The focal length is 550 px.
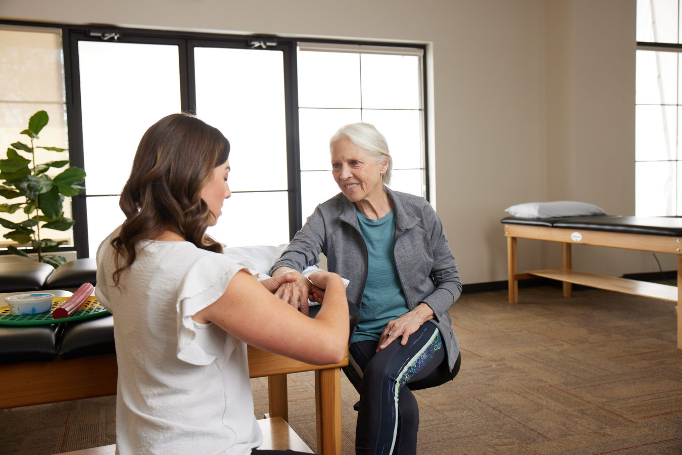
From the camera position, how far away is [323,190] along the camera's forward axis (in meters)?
4.30

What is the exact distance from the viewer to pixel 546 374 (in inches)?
102

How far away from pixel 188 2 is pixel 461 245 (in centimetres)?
275

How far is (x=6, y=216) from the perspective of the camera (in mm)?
3646

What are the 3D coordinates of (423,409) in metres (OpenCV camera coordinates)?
(0.34, 0.74, 2.26)

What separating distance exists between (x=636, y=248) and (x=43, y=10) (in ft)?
12.6

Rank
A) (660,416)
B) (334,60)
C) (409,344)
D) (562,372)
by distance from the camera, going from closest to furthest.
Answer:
(409,344)
(660,416)
(562,372)
(334,60)

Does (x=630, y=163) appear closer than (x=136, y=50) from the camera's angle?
No

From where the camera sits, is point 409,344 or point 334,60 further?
point 334,60

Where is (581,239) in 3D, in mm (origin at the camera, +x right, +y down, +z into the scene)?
(1530, 79, 3512)

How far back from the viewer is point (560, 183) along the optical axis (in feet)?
15.1

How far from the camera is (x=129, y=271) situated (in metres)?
0.84

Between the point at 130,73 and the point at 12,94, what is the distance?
733 millimetres

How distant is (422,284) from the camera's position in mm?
1624

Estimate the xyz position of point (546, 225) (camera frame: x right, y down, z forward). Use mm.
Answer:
(1419, -12, 3809)

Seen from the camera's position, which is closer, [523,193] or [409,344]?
[409,344]

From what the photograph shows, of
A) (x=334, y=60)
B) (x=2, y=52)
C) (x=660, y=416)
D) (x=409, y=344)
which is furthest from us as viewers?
(x=334, y=60)

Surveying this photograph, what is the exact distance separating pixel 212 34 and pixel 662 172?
4061mm

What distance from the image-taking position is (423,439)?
1981mm

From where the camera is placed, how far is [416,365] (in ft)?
4.70

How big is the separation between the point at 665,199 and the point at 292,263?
15.3 feet

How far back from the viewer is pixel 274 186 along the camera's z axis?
164 inches

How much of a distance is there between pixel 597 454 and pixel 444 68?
328 centimetres
